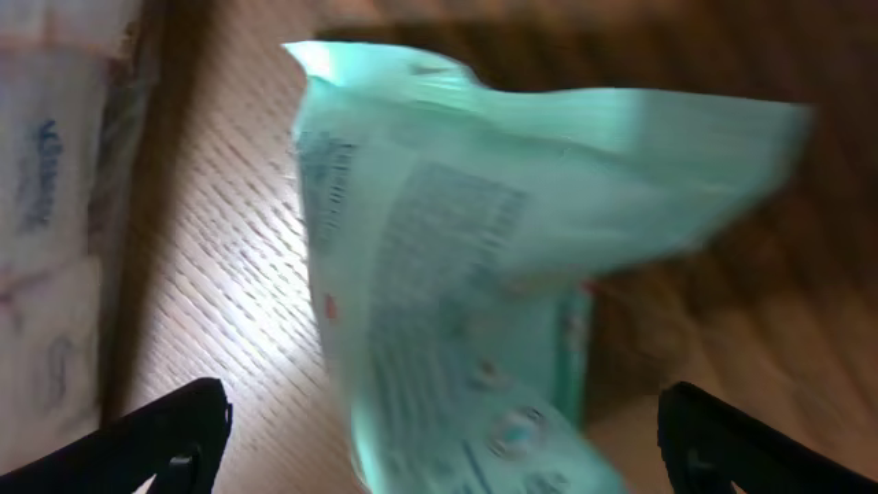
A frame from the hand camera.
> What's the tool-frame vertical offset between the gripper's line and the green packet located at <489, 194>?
5.0 centimeters up
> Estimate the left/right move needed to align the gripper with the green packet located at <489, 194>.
0.8 centimeters to the right
